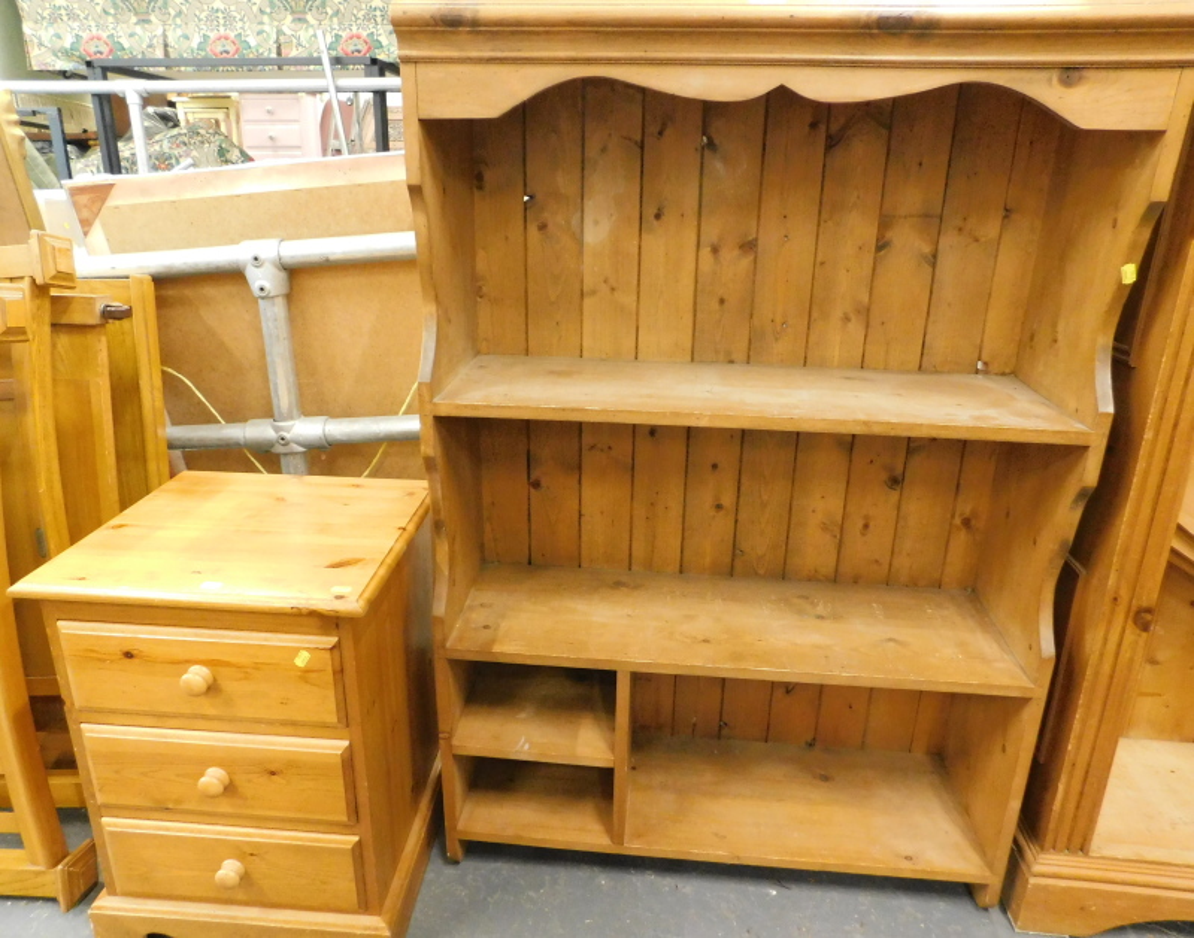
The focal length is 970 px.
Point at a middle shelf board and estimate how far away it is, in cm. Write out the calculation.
Position in the image: (758, 400)
Opposite edges: (449, 386), (1094, 436)
Size in the image = sqrt((1094 - 449)**2 + (436 - 386)**2) = 647 px
Physical size ~ 88.1 cm
Distance from the camera = focal length * physical size / size in the image = 970 * 88.1 / 647 = 132.1 cm
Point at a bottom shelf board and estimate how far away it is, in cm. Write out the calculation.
Position in the image: (741, 810)
Opposite edges: (467, 797), (969, 823)
Size in the image = sqrt((969 - 467)**2 + (823 - 797)**2) = 503 px
Physical size ~ 80.8 cm
Distance from the camera = focal length * physical size / size in the image = 970 * 80.8 / 503 = 155.8 cm
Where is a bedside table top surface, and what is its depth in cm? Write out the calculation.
Position in the image: (244, 546)
Opposite edges: (11, 591), (420, 522)
Size in the image = sqrt((420 - 11)**2 + (591 - 522)**2) = 415 px
Physical size ~ 56.4 cm
Distance from the camera = focal length * physical size / size in the image = 970 * 56.4 / 415 = 131.8 cm
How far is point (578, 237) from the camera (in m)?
1.443
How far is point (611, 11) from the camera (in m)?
1.125
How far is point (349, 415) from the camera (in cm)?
170.5
